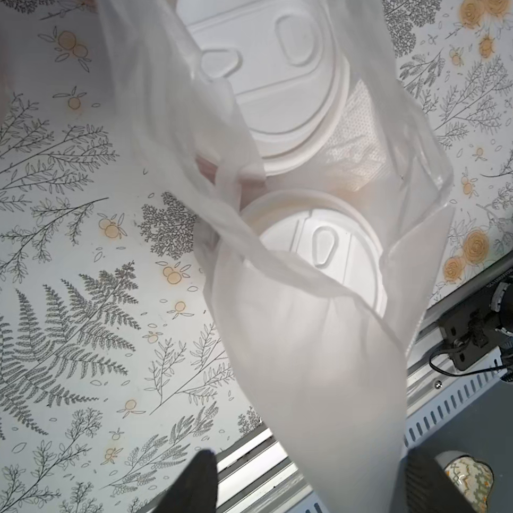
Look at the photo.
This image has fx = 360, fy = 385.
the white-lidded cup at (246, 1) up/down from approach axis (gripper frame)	up: 11.0 cm
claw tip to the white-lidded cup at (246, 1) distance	15.5 cm
